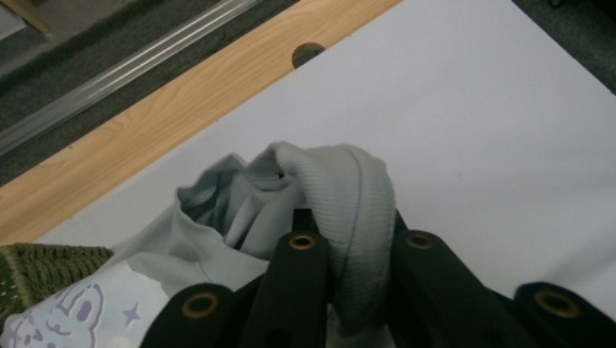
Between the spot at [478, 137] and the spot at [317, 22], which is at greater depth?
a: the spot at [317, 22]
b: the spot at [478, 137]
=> a
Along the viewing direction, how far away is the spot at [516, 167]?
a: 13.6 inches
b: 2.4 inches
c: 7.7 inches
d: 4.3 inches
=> a
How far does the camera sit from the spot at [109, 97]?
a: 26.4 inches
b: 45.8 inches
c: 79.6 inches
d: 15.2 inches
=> b
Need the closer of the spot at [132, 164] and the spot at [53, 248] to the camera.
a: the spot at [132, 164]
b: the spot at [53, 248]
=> b
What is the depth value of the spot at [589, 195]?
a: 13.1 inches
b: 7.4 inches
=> a
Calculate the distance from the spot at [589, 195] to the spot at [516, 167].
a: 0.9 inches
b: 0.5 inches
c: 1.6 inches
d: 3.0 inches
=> d
